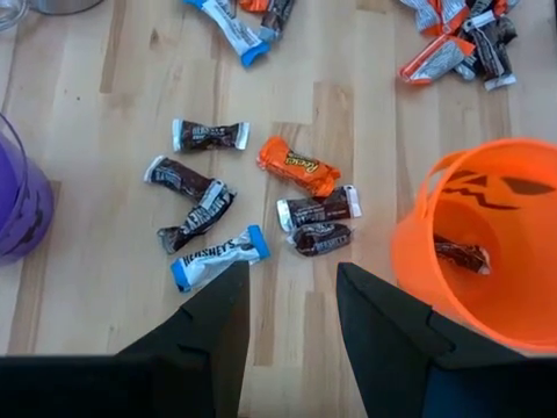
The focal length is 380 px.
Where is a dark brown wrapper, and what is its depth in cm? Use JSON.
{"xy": [339, 207], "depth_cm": 36.3}
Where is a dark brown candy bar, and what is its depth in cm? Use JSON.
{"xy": [318, 238], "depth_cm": 34.6}
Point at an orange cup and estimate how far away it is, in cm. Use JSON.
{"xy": [521, 201], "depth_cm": 32.5}
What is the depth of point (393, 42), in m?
0.41
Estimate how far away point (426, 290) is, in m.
0.28
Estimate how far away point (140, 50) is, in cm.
39.4
